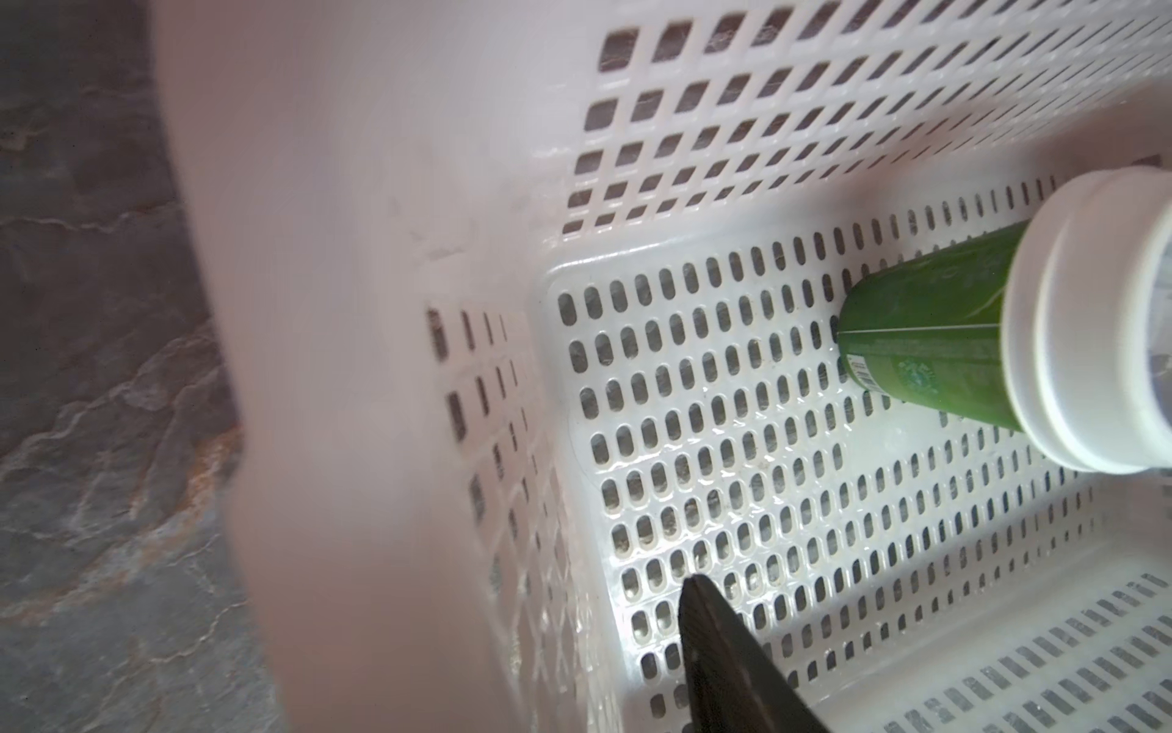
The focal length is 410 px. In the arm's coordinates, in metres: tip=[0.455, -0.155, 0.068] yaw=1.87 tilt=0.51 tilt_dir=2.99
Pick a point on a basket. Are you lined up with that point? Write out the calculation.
Basket: at (632, 408)
Where the gripper would land: (548, 514)
Offset right in the picture ≈ 0.030 m
Offset up in the picture ≈ 0.035 m
Picture right, in the arm's axes = (cos(yaw), sin(yaw)) = (cos(1.87), sin(1.87)) = (-0.295, 0.956)
Picture up, in the arm's axes = (-sin(yaw), cos(yaw)) = (-0.956, -0.295)
Move = offset right × picture right + offset up × picture up = 0.030 × (-0.295, 0.956) + 0.035 × (-0.956, -0.295) = (-0.042, 0.018) m
Target = tip + move = (0.455, -0.155) + (-0.042, 0.018) = (0.413, -0.137) m
Distance to move = √((-0.042)² + 0.018²) = 0.046 m
Lined up (within 0.02 m)? 0.046 ≥ 0.02, so no
